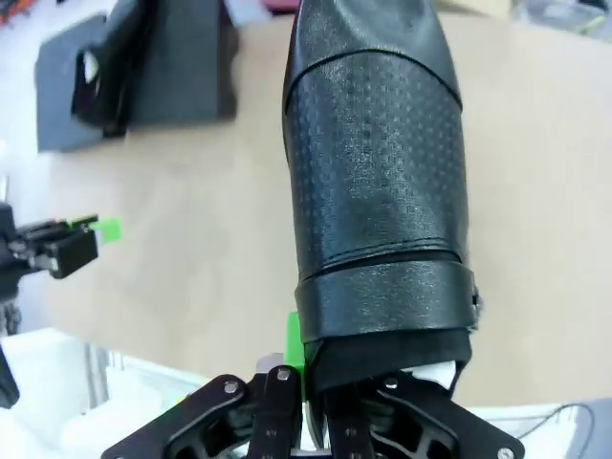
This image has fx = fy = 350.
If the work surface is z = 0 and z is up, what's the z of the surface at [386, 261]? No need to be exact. 0.37 meters
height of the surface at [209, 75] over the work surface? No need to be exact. 0.08 meters
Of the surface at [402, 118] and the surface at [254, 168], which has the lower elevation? the surface at [254, 168]
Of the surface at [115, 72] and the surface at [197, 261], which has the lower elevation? the surface at [197, 261]
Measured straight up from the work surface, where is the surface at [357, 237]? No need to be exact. 0.36 meters
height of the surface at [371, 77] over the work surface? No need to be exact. 0.36 meters
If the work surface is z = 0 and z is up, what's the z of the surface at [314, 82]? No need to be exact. 0.36 meters
